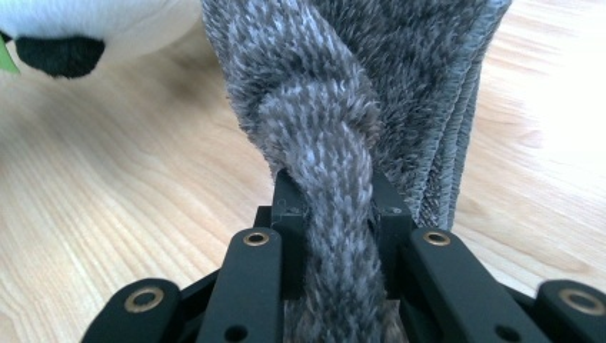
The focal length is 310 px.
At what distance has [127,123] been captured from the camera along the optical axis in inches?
9.83

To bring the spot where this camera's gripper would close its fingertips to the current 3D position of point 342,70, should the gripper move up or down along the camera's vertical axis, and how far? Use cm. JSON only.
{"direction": "up", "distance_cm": 3.4}

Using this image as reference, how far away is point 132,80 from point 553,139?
32.1 cm

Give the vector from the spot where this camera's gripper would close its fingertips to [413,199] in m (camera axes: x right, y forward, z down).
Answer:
(0.039, 0.020, 0.005)

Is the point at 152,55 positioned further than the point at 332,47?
Yes

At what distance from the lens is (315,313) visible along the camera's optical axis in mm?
72

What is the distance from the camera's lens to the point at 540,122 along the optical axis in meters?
0.182

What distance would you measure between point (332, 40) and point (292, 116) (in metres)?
0.023

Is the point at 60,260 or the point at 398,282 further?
the point at 60,260

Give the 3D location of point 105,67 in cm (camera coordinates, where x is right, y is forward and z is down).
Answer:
(-19.1, 29.9, -10.0)

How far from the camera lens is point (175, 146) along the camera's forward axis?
0.226 meters

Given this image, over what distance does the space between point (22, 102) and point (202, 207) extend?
24.6 cm

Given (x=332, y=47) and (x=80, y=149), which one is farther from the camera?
(x=80, y=149)

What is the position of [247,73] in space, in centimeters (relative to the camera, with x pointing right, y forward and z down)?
(-1.6, 8.9, -2.8)

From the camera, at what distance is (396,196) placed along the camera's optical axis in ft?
0.273

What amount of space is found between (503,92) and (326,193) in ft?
0.596

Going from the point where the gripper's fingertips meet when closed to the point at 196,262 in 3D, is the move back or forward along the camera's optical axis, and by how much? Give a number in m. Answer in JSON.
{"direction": "forward", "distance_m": 0.062}

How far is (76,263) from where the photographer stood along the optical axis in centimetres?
18.9

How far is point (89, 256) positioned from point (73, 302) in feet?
0.086

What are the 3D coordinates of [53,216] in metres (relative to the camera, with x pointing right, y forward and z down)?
(-0.171, 0.212, 0.031)

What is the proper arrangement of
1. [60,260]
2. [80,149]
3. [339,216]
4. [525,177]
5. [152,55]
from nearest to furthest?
[339,216] < [525,177] < [60,260] < [80,149] < [152,55]

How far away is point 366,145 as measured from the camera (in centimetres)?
8.6

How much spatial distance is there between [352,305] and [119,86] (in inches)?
11.56

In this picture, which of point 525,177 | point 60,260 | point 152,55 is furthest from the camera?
point 152,55

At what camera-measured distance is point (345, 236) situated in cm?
7.4

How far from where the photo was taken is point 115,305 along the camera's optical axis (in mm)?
54

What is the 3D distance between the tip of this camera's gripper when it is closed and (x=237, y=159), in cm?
11.0
